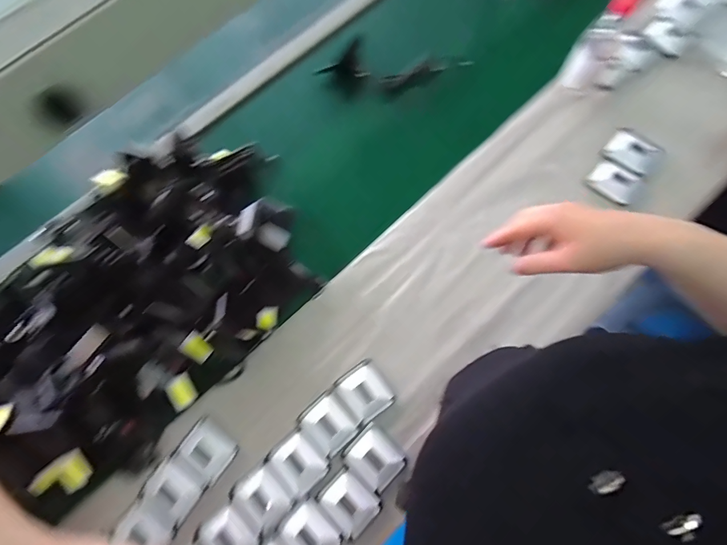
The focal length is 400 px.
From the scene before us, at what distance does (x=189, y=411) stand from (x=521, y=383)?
1.671 ft

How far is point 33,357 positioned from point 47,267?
5.47 inches

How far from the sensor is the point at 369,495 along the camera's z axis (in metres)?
0.573

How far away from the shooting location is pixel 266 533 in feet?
1.858

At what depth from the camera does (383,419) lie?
0.606 metres

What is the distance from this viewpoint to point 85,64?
799 mm

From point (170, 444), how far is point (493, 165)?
71.0 centimetres

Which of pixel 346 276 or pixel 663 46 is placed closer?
pixel 346 276

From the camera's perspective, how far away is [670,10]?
0.783 m

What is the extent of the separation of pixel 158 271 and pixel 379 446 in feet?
1.479

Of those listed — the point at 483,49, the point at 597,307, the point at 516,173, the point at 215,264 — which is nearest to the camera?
the point at 597,307

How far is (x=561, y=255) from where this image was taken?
1.154 ft

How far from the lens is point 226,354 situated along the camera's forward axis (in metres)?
0.621

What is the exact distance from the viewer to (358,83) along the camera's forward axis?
2.643 feet

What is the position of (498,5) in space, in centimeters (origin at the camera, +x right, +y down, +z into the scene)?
(30.8, -61.0, 90.4)

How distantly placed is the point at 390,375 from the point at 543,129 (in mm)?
525

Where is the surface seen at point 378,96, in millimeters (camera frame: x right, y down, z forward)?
(30, -362, 814)

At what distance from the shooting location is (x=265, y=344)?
2.067 ft

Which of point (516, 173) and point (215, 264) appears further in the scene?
point (516, 173)

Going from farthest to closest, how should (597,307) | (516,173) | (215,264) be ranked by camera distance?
(516,173), (215,264), (597,307)

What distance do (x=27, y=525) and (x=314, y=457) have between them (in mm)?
361

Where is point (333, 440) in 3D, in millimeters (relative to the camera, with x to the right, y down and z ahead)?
(-44, 248, 584)

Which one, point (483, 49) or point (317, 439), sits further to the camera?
point (483, 49)
